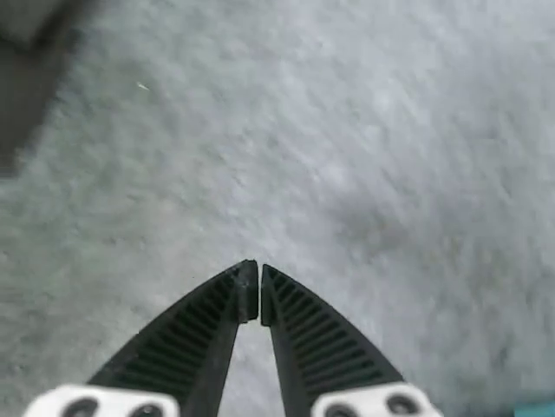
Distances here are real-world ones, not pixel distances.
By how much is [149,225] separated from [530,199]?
0.19 m

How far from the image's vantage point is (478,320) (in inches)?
8.32

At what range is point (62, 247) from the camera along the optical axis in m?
0.19

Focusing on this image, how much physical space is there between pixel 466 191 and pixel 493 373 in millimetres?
108

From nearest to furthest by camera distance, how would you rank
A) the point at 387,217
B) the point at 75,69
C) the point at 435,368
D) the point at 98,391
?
the point at 98,391
the point at 75,69
the point at 387,217
the point at 435,368

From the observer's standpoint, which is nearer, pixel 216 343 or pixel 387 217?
pixel 216 343

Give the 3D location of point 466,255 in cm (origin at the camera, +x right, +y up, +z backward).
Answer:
(9.3, -2.4, -20.3)

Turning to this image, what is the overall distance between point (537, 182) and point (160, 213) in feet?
0.61

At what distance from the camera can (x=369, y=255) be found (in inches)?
7.83

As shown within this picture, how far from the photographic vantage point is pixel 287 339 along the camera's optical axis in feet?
0.32

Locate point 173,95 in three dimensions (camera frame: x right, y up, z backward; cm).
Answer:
(-5.0, 5.0, -17.5)

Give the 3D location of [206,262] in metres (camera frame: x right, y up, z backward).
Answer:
(-0.039, -0.027, -0.193)

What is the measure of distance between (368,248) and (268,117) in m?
0.08

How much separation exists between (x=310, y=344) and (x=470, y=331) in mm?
154

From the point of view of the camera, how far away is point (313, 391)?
0.265 ft

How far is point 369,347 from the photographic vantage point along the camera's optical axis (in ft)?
0.30

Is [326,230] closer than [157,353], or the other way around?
[157,353]

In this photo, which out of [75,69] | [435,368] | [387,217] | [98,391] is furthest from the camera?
[435,368]

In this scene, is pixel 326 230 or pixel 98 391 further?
pixel 326 230

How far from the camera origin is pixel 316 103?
0.18m

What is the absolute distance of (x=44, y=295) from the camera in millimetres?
191

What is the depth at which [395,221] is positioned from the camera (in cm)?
19.6

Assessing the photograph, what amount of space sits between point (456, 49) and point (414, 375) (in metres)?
0.17
